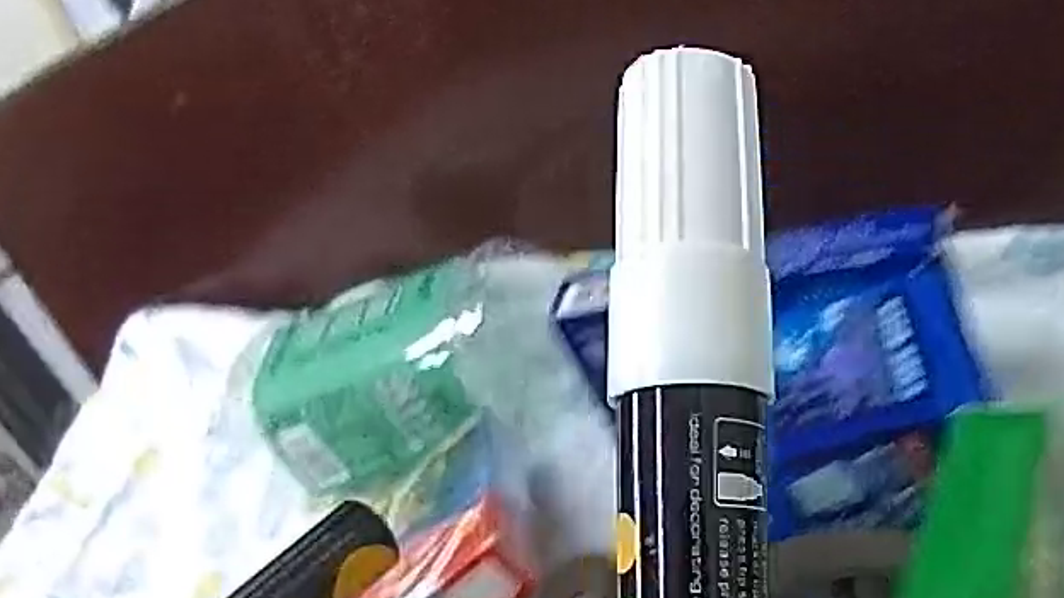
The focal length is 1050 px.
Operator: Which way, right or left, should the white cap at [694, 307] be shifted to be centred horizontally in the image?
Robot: Left.
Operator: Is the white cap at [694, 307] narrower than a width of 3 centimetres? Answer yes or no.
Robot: Yes.
